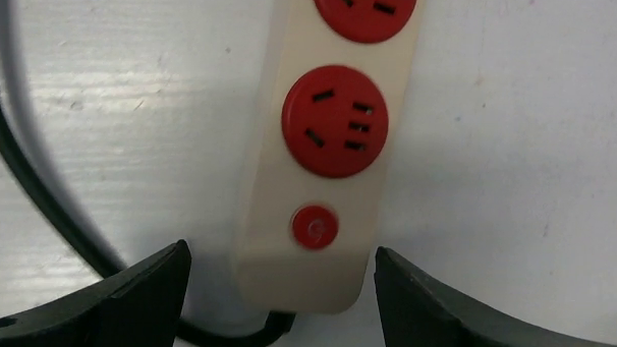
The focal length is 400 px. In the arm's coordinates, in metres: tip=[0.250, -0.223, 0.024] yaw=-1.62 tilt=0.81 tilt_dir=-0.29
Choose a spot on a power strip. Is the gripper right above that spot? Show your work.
Power strip: at (270, 164)
Going straight down, the gripper lands at: (280, 254)
Offset right in the image ~ -0.007 m
Offset up in the image ~ 0.033 m
Image right, in the arm's axes = (cos(yaw), sin(yaw)) = (cos(-1.62), sin(-1.62)) = (-0.049, -0.999)
Image up, in the arm's axes = (-sin(yaw), cos(yaw)) = (0.999, -0.049)
Move = offset right * image right + offset up * image up = -0.007 * (-0.049, -0.999) + 0.033 * (0.999, -0.049) = (0.033, 0.005) m
Goal = tip + move = (0.250, -0.223) + (0.033, 0.005) = (0.283, -0.218) m
Length of the move = sqrt(0.033**2 + 0.005**2) = 0.033 m
Lined up (within 0.02 m)? 0.033 >= 0.02, so no
